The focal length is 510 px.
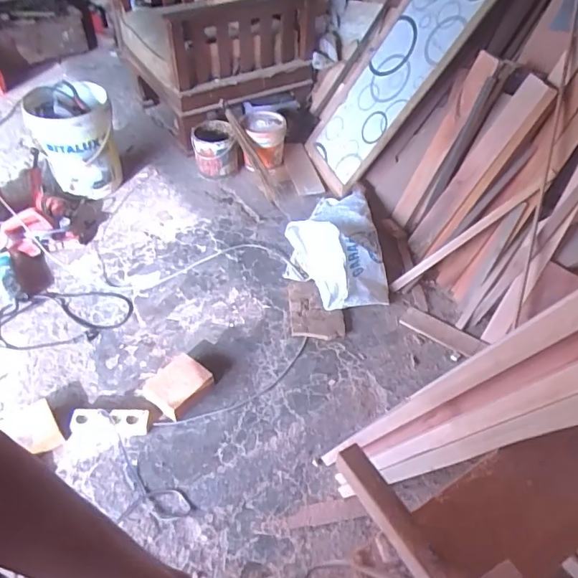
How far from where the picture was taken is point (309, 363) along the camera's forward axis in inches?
61.57

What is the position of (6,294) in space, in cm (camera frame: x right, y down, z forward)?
(-91.4, 1.7, 164.9)

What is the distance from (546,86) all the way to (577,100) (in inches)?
4.32

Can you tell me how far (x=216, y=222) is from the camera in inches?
77.76

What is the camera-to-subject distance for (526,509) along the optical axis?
0.632 meters

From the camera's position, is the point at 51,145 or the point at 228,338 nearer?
the point at 228,338

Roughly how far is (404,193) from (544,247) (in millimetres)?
571

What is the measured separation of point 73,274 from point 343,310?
0.934 meters

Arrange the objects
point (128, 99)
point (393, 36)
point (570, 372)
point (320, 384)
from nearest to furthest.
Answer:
point (570, 372)
point (320, 384)
point (393, 36)
point (128, 99)

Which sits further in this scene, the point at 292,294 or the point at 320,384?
the point at 292,294

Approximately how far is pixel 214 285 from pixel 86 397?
54.4 cm

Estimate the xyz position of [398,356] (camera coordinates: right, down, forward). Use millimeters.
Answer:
(337, 209, 1573)

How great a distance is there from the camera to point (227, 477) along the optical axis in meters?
1.320

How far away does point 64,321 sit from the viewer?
161.6cm

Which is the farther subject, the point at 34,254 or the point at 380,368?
the point at 34,254

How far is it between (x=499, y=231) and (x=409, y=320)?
1.339 ft

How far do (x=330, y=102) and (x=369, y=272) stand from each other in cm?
97.6

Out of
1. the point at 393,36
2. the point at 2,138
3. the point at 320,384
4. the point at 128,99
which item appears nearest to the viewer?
the point at 320,384

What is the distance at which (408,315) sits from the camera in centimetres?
168.9

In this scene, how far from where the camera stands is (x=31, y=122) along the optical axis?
1829 mm

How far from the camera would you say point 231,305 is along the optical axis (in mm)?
1699

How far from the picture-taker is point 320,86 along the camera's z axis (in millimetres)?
2327

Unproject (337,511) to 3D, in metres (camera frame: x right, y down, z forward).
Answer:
(0.120, 0.552, 1.266)
